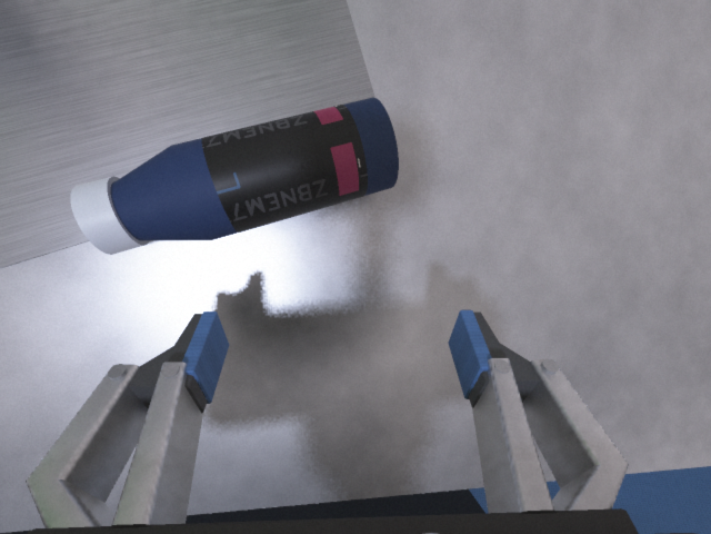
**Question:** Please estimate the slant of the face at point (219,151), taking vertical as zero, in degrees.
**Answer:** About 61°.

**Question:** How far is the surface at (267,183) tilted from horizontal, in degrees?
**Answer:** About 17°.

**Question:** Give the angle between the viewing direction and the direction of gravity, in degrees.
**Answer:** About 14°.

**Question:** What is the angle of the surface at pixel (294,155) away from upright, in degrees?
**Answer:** About 87°.

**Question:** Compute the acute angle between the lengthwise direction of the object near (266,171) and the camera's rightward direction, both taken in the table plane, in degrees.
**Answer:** About 17°.

